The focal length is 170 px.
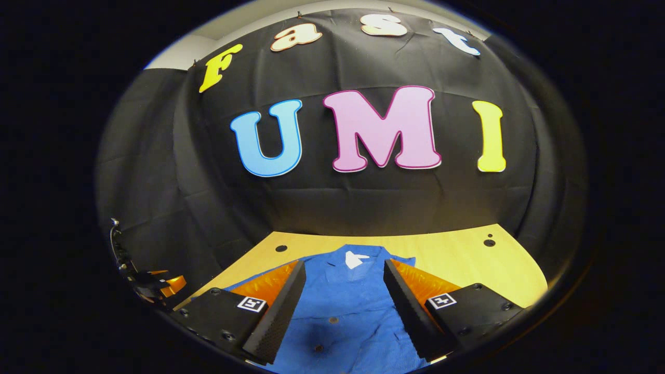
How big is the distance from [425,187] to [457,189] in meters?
0.133

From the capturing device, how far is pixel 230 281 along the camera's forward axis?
41.2cm

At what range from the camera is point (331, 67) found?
1.427ft

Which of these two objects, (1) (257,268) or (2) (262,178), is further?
(2) (262,178)

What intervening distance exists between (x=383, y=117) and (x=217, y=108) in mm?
745

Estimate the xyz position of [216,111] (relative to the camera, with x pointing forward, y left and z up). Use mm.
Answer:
(562, 565, 434)

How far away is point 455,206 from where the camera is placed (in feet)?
1.683

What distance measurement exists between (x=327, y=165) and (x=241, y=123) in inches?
16.51

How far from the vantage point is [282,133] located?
562 mm

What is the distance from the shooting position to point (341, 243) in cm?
65.1

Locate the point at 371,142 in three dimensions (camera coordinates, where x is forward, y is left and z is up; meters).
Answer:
(0.503, -0.116, 0.177)

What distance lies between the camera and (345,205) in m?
0.636

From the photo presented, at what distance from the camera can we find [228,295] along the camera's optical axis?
0.063 metres

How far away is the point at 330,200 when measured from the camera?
2.098ft

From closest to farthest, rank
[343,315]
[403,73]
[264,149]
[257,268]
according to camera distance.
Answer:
[343,315]
[403,73]
[257,268]
[264,149]

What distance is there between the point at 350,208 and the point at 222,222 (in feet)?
2.281

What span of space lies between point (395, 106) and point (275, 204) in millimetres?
654

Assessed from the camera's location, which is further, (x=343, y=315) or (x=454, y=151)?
(x=454, y=151)

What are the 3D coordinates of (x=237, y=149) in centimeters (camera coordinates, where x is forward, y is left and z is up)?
(62.9, 43.2, 21.0)

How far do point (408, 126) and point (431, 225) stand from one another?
1.425ft

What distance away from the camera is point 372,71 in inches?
15.97

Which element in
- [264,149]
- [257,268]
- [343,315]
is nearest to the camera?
[343,315]
